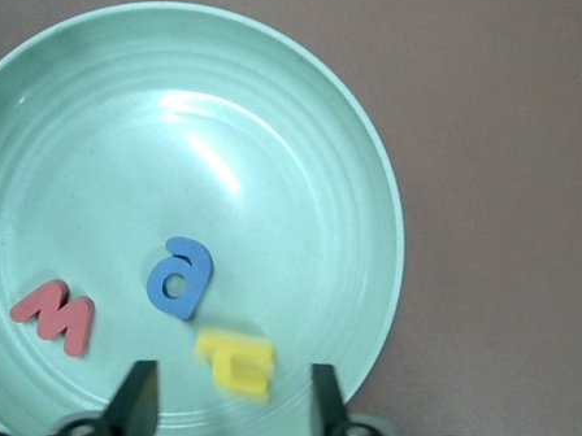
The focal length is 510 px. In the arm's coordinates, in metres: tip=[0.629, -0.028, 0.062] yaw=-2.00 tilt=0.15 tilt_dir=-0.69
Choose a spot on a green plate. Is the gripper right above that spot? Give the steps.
Green plate: pixel (140, 125)
Where the gripper would land: (237, 364)
Offset right in the picture ~ -0.043 m
Offset up in the picture ~ 0.107 m
Picture right, in the arm's axes = (cos(yaw), sin(yaw)) = (cos(-2.00), sin(-2.00)) = (-0.416, -0.909)
Picture up, in the arm's axes = (-sin(yaw), cos(yaw)) = (0.909, -0.416)
Move = offset right * picture right + offset up * picture up = -0.043 * (-0.416, -0.909) + 0.107 * (0.909, -0.416) = (0.115, -0.005) m
Target = tip + move = (0.629, -0.028) + (0.115, -0.005) = (0.744, -0.033) m
Distance to move = sqrt(0.115**2 + (-0.005)**2) = 0.115 m
Lined up (within 0.02 m)? 0.115 >= 0.02, so no
